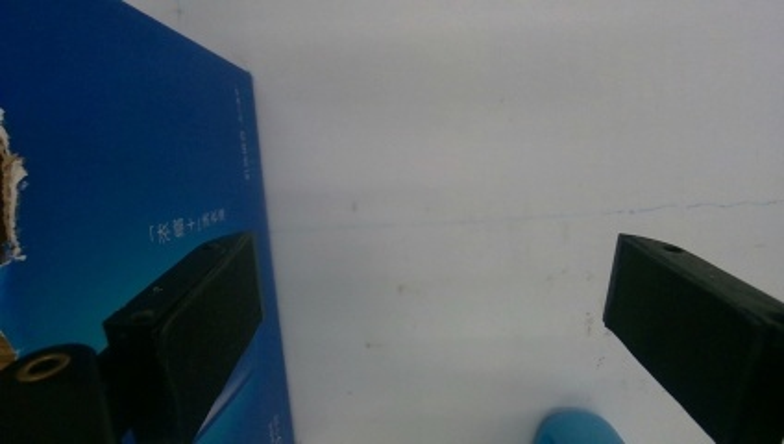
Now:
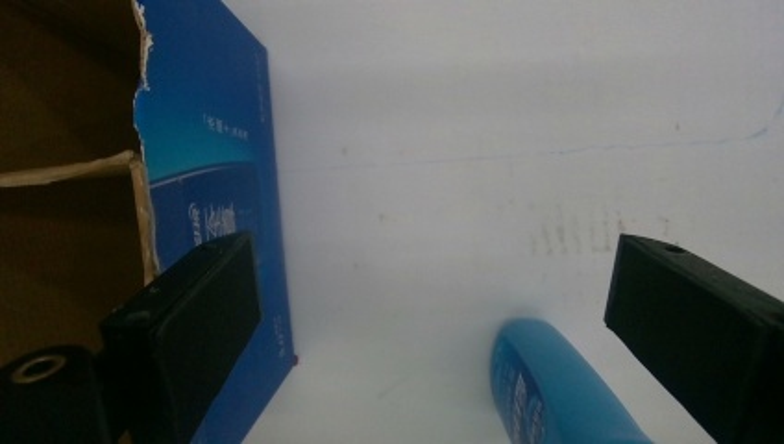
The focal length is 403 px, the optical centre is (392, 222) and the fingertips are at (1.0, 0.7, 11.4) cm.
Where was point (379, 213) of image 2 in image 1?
[398, 283]
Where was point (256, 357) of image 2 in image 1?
out of view
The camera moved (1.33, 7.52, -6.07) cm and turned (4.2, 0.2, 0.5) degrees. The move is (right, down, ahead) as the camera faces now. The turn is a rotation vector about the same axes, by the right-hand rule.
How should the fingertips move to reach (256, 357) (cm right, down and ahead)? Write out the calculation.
Same point in image 1: out of view, so can't triangulate
Depth by eye ≈ 22.8 cm
Right of the camera = (x − centre x) × depth / focal length = (256 − 392) × 22.8 / 403 = -7.7 cm
Down from the camera = (y − centre y) × depth / focal length = (357 − 222) × 22.8 / 403 = 7.6 cm
From the fingertips = (right, down, depth) − fingertips = (-7.7, 7.6, 22.8) − (1.0, 0.7, 11.4) = (-8.7, 6.9, 11.4) cm
Would closing now pinch that exact spot? no
